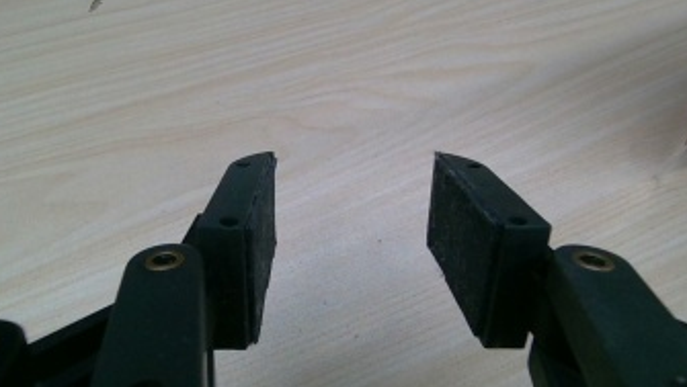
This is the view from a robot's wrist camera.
Figure out whether the point at (x=107, y=177) or the point at (x=224, y=232) is nearer the camera. Reply in plain English. Going with the point at (x=224, y=232).
What's the z-distance of the point at (x=314, y=27) from the camera in centimetres? Reply in plain English. Close to 23.0 centimeters.
Find which of the point at (x=439, y=121) and the point at (x=113, y=248) lies farther from the camera. Reply in plain English. The more distant is the point at (x=439, y=121).
What depth does the camera see the point at (x=54, y=293) at in centimetres? Reply in plain English. I'd say 14.8 centimeters.
